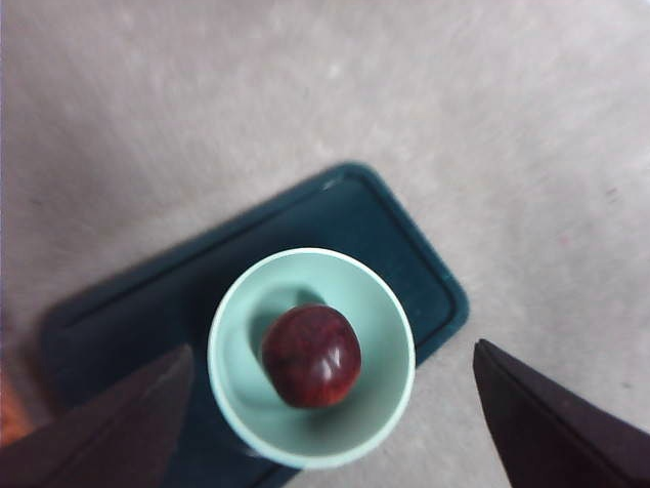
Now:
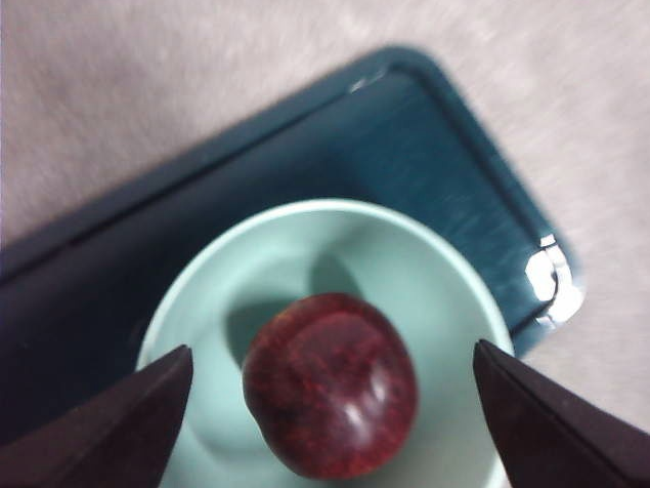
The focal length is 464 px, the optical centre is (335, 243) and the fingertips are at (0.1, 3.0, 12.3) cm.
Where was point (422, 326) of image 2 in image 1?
[365, 325]
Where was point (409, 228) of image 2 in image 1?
[356, 264]
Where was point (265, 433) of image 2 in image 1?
[273, 381]
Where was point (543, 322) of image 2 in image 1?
[444, 333]
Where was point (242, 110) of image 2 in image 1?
[255, 200]
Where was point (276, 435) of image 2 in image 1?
[280, 378]
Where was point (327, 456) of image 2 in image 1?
[310, 386]
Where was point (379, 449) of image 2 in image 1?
[339, 385]
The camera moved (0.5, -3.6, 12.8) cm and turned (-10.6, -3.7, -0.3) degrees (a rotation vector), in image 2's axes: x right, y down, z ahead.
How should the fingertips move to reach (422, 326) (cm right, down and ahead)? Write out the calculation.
Same point in image 1: (365, 325)
Lens distortion: small
Without the rotation = (365, 325) rotated by (10.6, 3.7, 0.3) degrees = (394, 239)
Shift in y = 239 - 326 = -87 px
Pixels from centre = 239 - 243 = -4 px
Depth = (focal length × move down - pixels from centre × move ahead) / shift = (464 × (-3.6) - (-4) × 12.8) / (-87) = (-1670.4 - (-51.2)) / (-87) = -1619.2 / (-87) = 18.6 cm
Right of the camera = (x - centre x) × depth / focal length = (422 - 335) × 18.6 / 464 = 3.5 cm
Down from the camera = (y - centre y) × depth / focal length = (326 - 243) × 18.6 / 464 = 3.3 cm
Offset = (right, down, depth) - fingertips = (3.5, 3.3, 18.6) - (0.1, 3.0, 12.3) = (3.4, 0.3, 6.3) cm
If I closed now, would that point be between the fingertips? no
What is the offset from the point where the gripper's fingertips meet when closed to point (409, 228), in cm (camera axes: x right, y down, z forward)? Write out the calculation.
Same point in image 1: (356, 264)
Lens distortion: small
Without the rotation = (356, 264) rotated by (10.6, 3.7, 0.3) degrees = (387, 178)
Shift in y = 178 - 228 = -50 px
Pixels from centre = 178 - 243 = -65 px
Depth = (focal length × move down - pixels from centre × move ahead) / shift = (464 × (-3.6) - (-65) × 12.8) / (-50) = (-1670.4 - (-832)) / (-50) = -838.4 / (-50) = 16.8 cm
Right of the camera = (x - centre x) × depth / focal length = (409 - 335) × 16.8 / 464 = 2.7 cm
Down from the camera = (y - centre y) × depth / focal length = (228 - 243) × 16.8 / 464 = -0.5 cm
Offset = (right, down, depth) - fingertips = (2.7, -0.5, 16.8) - (0.1, 3.0, 12.3) = (2.6, -3.5, 4.5) cm
If I closed now, would that point be between the fingertips? no
